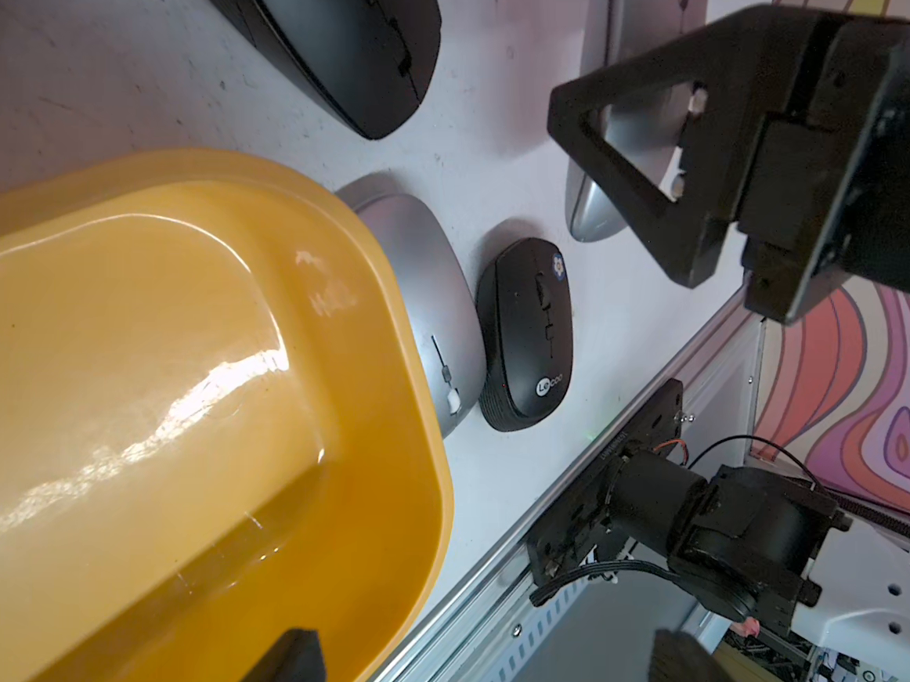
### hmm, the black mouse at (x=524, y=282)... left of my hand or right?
Right

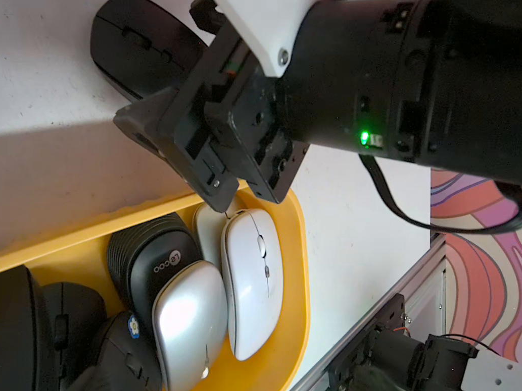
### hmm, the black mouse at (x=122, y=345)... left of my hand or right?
Left

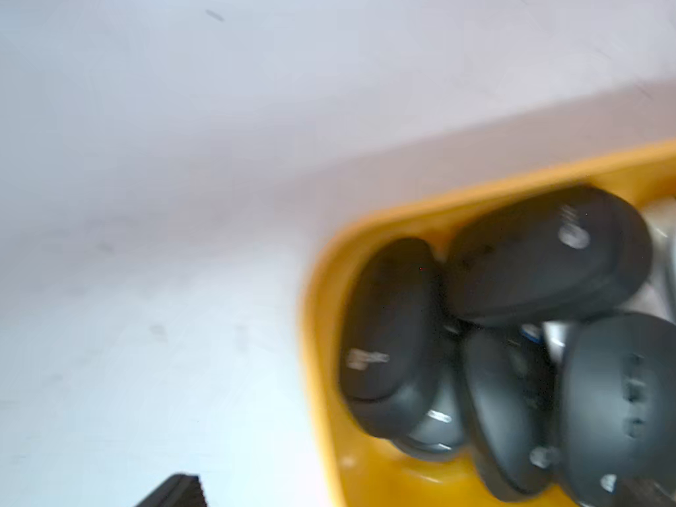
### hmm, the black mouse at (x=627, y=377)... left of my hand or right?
Right

